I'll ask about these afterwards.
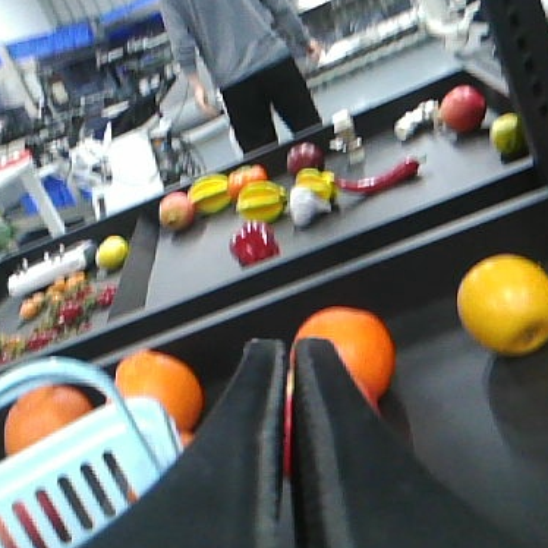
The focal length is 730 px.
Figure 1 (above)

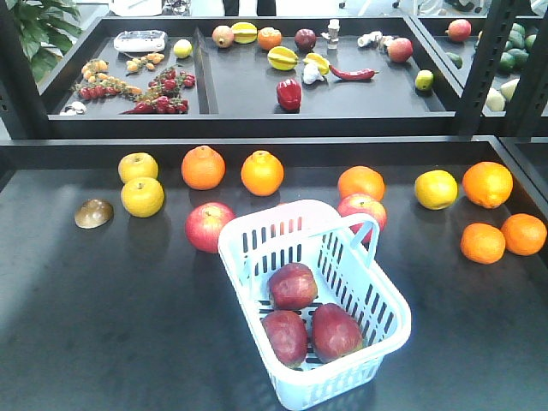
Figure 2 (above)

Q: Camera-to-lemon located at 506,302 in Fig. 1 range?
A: 60.8 cm
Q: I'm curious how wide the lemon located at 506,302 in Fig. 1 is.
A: 8.7 cm
